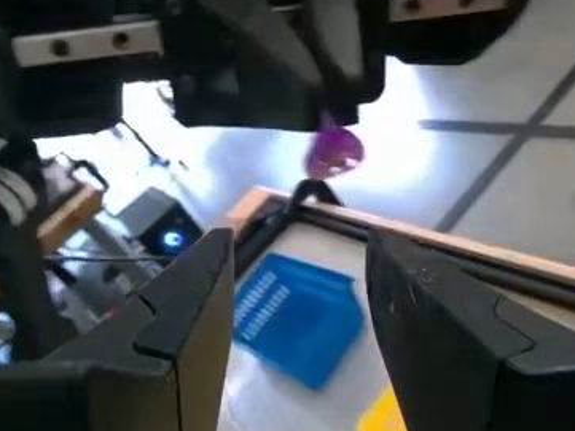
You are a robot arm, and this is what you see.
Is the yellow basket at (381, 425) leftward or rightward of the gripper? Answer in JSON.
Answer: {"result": "right"}
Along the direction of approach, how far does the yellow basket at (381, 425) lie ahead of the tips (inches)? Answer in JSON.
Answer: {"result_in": 7.5}
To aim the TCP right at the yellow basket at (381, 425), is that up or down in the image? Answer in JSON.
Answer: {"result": "down"}
